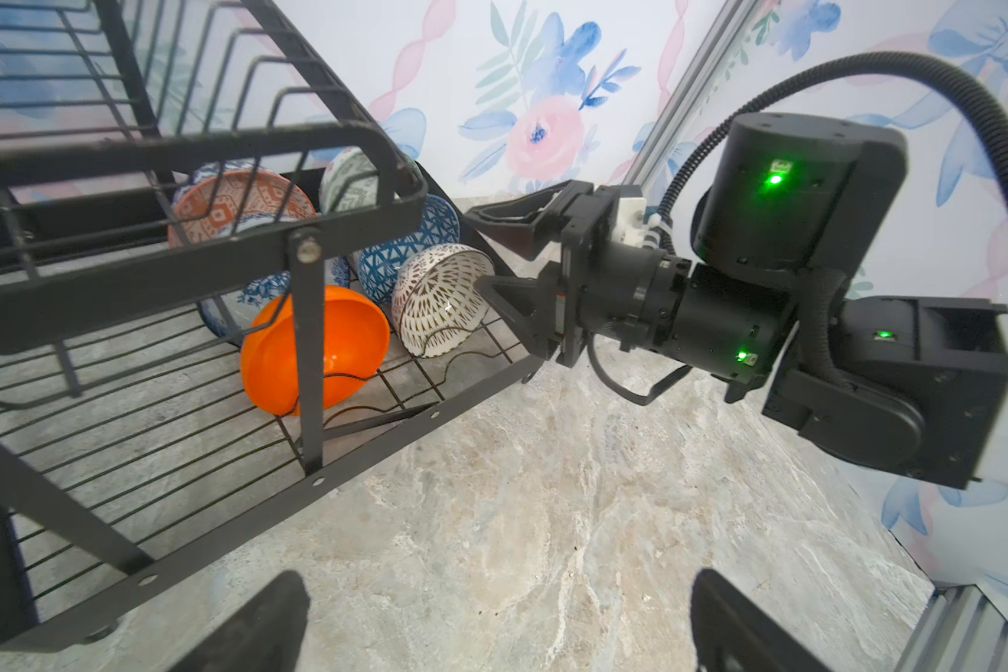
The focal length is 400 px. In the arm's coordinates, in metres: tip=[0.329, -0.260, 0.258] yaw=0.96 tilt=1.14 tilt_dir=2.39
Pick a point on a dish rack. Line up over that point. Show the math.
Dish rack: at (116, 468)
Where the gripper would land: (394, 660)
Offset right in the image ~ -0.211 m
Offset up in the image ~ 0.104 m
Image right, in the arm's axes = (cos(yaw), sin(yaw)) = (cos(0.96), sin(0.96)) = (0.574, 0.819)
Image up, in the arm's axes = (-sin(yaw), cos(yaw)) = (-0.819, 0.574)
Move = offset right * image right + offset up * image up = -0.211 * (0.574, 0.819) + 0.104 * (-0.819, 0.574) = (-0.206, -0.113) m
Target = tip + move = (0.329, -0.260) + (-0.206, -0.113) = (0.123, -0.373) m
Distance to move = sqrt((-0.206)**2 + (-0.113)**2) = 0.235 m
Lined up before moving (within 0.02 m)? 0.235 >= 0.02, so no
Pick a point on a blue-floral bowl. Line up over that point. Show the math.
Blue-floral bowl: at (380, 259)
Where the gripper would land: (394, 660)
Offset right in the image ~ -0.067 m
Offset up in the image ~ 0.323 m
Image right, in the arm's axes = (cos(yaw), sin(yaw)) = (cos(0.96), sin(0.96)) = (0.574, 0.819)
Image up, in the arm's axes = (-sin(yaw), cos(yaw)) = (-0.819, 0.574)
Move = offset right * image right + offset up * image up = -0.067 * (0.574, 0.819) + 0.323 * (-0.819, 0.574) = (-0.303, 0.131) m
Target = tip + move = (0.329, -0.260) + (-0.303, 0.131) = (0.026, -0.129) m
Distance to move = sqrt((-0.303)**2 + 0.131**2) = 0.330 m
Lined up before moving (within 0.02 m)? 0.330 >= 0.02, so no
